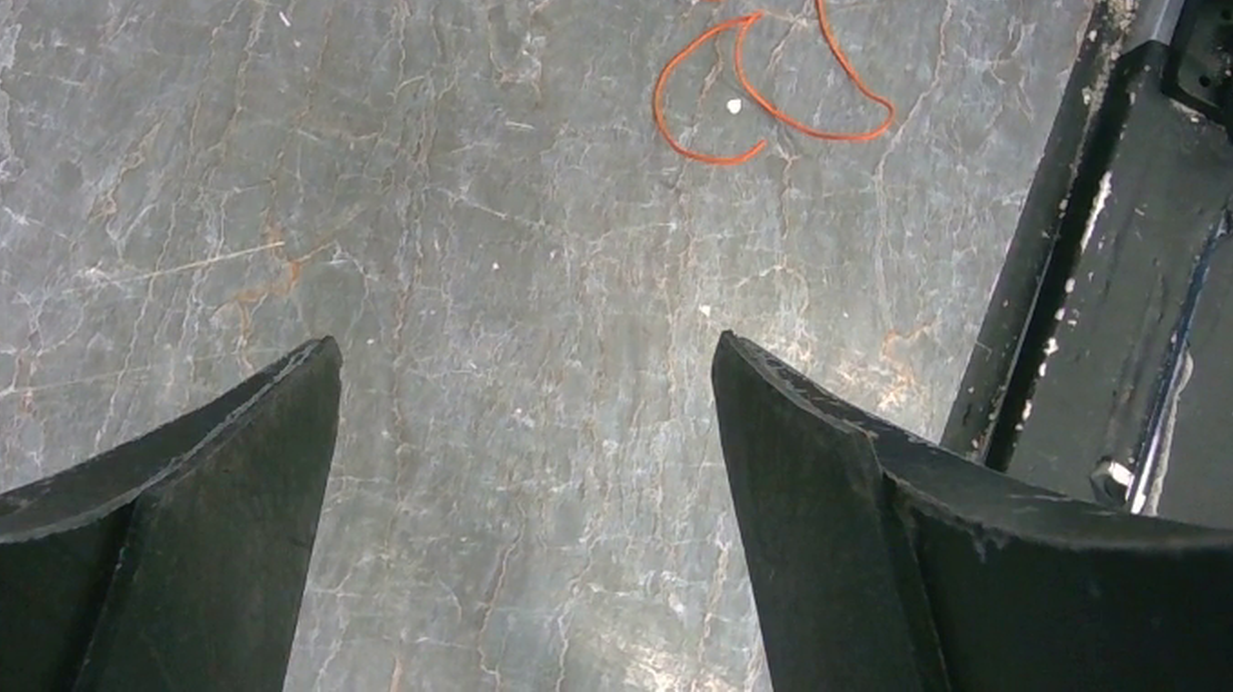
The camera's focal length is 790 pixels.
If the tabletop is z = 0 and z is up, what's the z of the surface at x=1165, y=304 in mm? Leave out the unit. 0
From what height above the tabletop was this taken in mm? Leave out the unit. 345
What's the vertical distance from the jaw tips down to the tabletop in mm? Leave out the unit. 195
